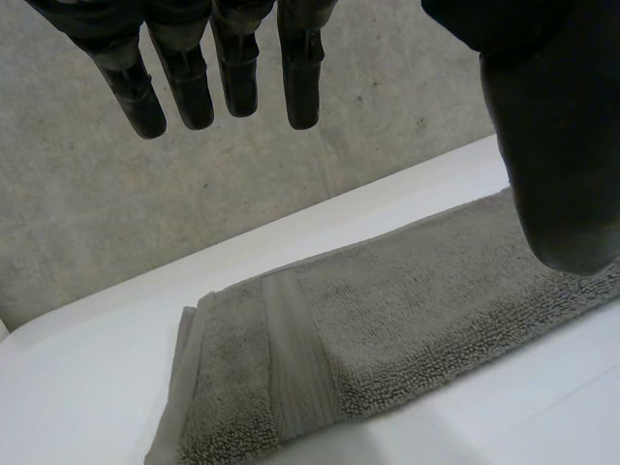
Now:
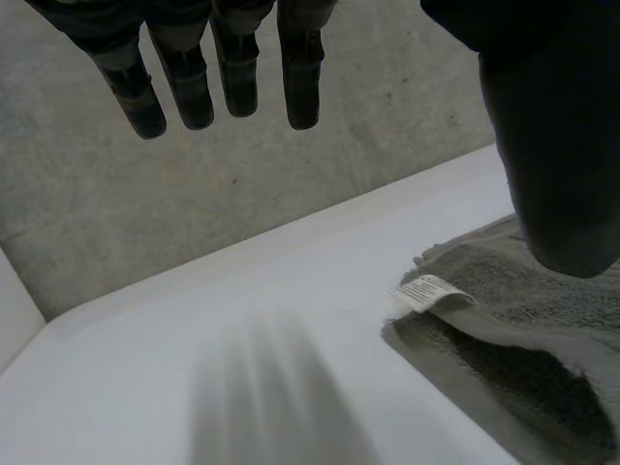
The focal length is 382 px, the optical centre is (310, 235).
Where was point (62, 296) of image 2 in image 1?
[26, 305]
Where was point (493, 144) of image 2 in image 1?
[462, 147]
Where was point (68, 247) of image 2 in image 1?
[32, 254]
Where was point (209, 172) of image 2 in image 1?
[179, 177]
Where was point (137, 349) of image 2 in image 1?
[98, 359]
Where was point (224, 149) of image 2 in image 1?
[193, 153]
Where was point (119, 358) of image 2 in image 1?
[80, 369]
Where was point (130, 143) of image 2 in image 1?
[96, 148]
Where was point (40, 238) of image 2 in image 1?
[1, 246]
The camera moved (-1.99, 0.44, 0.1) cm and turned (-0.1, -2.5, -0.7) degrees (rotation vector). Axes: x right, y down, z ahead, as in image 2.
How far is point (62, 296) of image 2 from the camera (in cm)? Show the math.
Match in image 1: (26, 305)
Lens distortion: small
Corrected for the turn = (26, 305) rotated by (0.1, 2.5, 0.7) degrees = (50, 299)
Parallax in x = 50 − 62 = -12 px
Pixels from centre = 50 − 310 = -260 px
Depth = (focal length × move right − pixels from centre × move ahead) ÷ parallax = (382 × (-1.99) − (-260) × 0.1) ÷ (-12) = (-760.18 − (-26)) ÷ (-12) = -734.18 ÷ (-12) = 61.2 cm
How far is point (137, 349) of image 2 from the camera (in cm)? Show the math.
Match in image 1: (98, 359)
Lens distortion: small
Corrected for the turn = (98, 359) rotated by (0.1, 2.5, 0.7) degrees = (118, 353)
Parallax in x = 118 − 137 = -19 px
Pixels from centre = 118 − 310 = -192 px
Depth = (focal length × move right − pixels from centre × move ahead) ÷ parallax = (382 × (-1.99) − (-192) × 0.1) ÷ (-19) = (-760.18 − (-19.2)) ÷ (-19) = -740.98 ÷ (-19) = 39.0 cm
